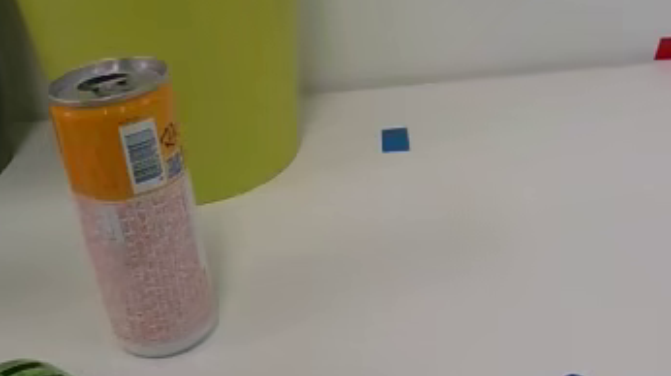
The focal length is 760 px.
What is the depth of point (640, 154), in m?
0.481
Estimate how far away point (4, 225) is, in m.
0.497
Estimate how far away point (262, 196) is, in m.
0.490
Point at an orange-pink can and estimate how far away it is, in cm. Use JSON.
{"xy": [136, 202], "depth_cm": 31.9}
